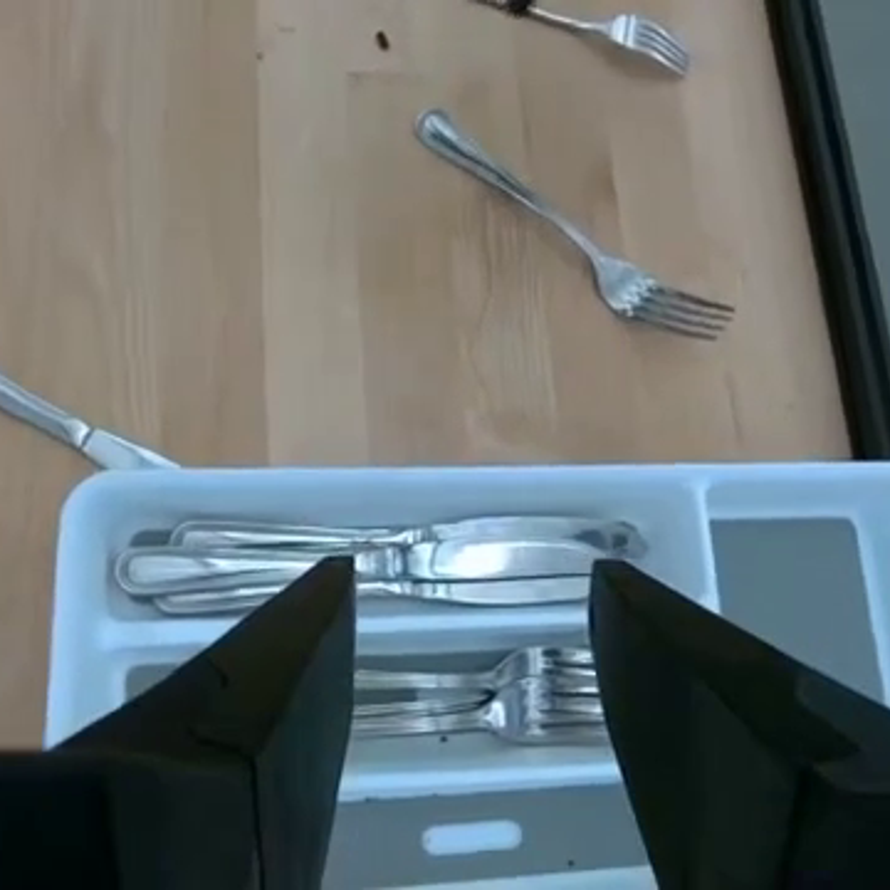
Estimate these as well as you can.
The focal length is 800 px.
Prompt: Would lining up on the utensil located at (636, 295) mean heading right? True or false?
Response: True

Prompt: How far ahead along the tool axis is the utensil located at (636, 295) from the TCP, in cm?
Response: 31.7cm

Prompt: fingers to the silverware handle located at (438, 134) how far
In cm, please.
Response: 35.8cm

